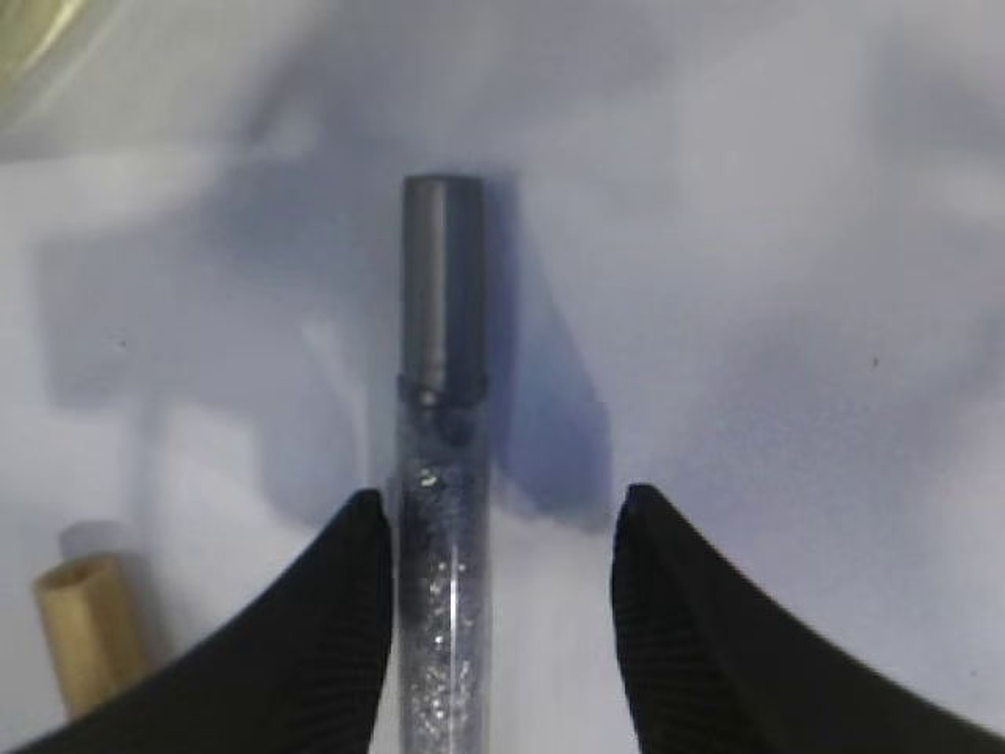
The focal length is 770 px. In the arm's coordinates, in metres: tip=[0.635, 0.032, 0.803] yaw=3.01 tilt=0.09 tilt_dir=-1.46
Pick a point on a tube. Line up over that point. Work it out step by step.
Tube: pixel (443, 395)
Where the gripper would land: (498, 499)
Error right in the image ≈ -0.008 m
Error up in the image ≈ 0.021 m
Image right, in the arm's axes = (cos(yaw), sin(yaw)) = (cos(3.01), sin(3.01)) = (-0.991, 0.131)
Image up, in the arm's axes = (-sin(yaw), cos(yaw)) = (-0.131, -0.991)
Move = error right · image right + error up · image up = -0.008 · (-0.991, 0.131) + 0.021 · (-0.131, -0.991) = (0.005, -0.022) m
Goal = tip + move = (0.635, 0.032) + (0.005, -0.022) = (0.640, 0.010) m
Length of the move = √(0.005² + (-0.022)²) = 0.023 m
Already lined up (within 0.02 m)? 0.023 ≥ 0.02, so no
